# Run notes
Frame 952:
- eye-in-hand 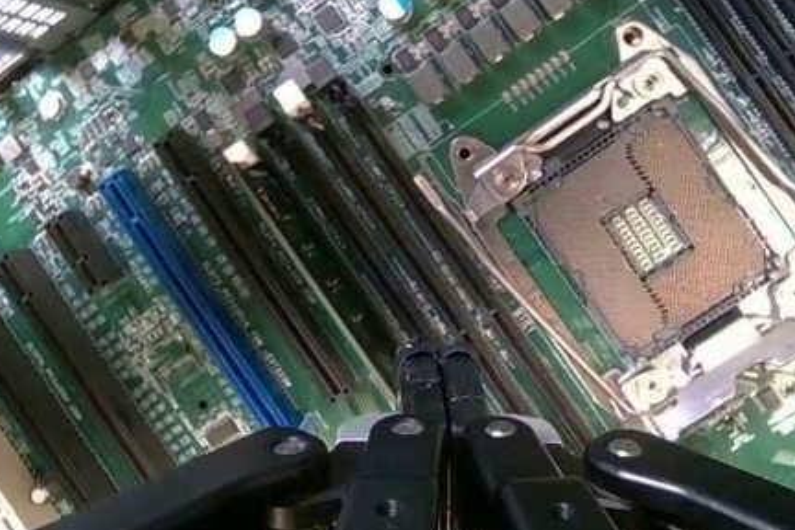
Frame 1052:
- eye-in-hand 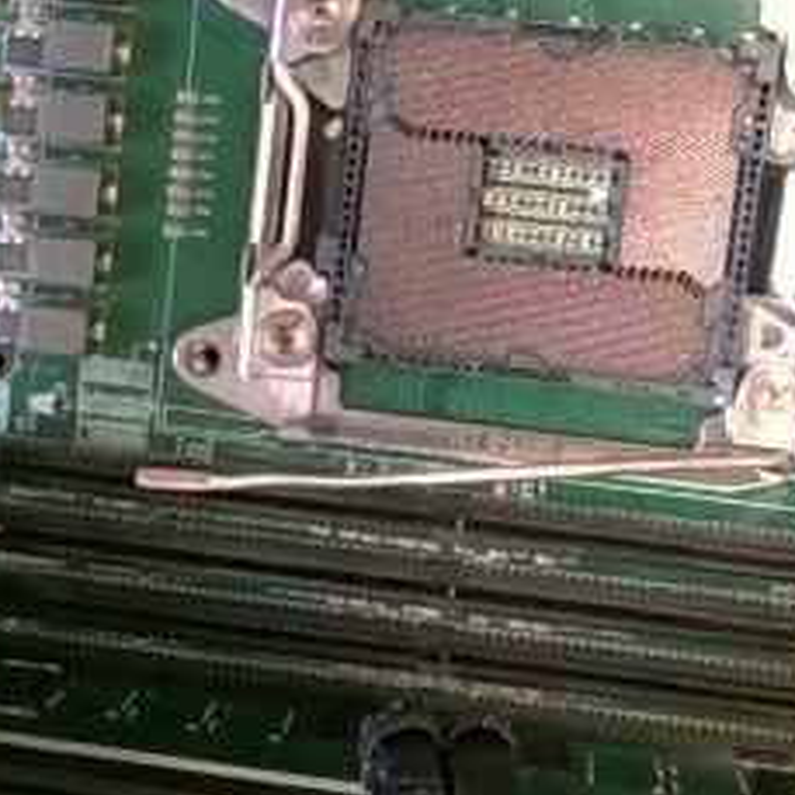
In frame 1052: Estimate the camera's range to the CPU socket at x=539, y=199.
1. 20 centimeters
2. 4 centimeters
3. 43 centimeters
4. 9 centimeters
1
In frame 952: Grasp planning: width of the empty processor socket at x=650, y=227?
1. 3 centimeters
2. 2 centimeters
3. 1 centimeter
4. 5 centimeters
4
